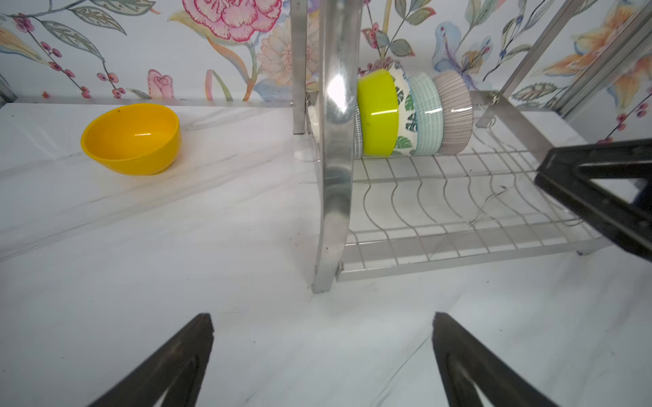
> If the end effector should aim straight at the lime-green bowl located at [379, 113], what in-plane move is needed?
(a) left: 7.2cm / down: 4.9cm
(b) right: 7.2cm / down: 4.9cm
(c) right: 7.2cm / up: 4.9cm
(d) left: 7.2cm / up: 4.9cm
(c) right: 7.2cm / up: 4.9cm
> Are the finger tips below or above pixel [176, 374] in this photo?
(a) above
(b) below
(a) above
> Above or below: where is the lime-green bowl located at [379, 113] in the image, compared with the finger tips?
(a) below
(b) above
(b) above
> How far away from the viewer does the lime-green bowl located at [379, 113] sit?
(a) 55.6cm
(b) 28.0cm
(b) 28.0cm
